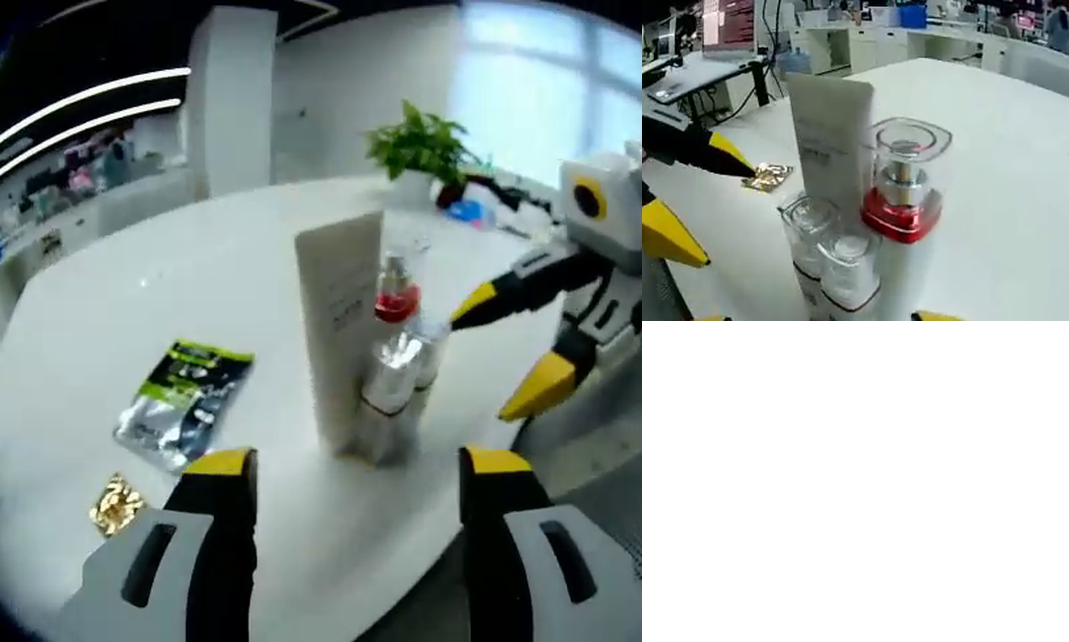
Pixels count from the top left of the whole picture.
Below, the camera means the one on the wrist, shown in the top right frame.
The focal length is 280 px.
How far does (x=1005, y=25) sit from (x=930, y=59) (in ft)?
10.306

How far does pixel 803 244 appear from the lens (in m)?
0.144

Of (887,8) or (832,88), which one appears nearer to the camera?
(832,88)

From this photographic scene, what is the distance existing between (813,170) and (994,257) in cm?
21.6

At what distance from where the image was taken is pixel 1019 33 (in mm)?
3074

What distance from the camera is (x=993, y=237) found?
0.278 metres

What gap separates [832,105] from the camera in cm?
13.9

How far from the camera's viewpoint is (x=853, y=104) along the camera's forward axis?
13.1 cm

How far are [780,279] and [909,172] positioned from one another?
0.608 ft

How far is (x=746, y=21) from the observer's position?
567 mm

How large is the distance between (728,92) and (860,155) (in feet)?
6.996

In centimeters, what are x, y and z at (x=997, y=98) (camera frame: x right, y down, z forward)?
(40.3, -18.5, 69.8)

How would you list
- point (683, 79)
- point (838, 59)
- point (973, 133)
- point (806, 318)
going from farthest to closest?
point (838, 59) > point (683, 79) > point (973, 133) > point (806, 318)

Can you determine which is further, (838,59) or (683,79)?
(838,59)

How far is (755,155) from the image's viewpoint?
454 millimetres

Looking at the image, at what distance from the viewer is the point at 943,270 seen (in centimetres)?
24.6

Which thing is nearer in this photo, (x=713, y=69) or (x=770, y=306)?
(x=770, y=306)

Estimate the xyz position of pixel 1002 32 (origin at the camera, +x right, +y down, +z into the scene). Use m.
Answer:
(2.086, -1.830, 3.176)

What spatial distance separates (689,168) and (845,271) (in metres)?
0.427

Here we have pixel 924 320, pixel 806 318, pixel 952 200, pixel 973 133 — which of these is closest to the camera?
pixel 924 320

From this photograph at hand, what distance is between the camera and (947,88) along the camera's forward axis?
29.41 inches

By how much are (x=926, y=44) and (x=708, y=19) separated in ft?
8.633

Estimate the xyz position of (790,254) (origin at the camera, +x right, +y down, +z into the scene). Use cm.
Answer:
(-6.8, 9.7, 26.9)
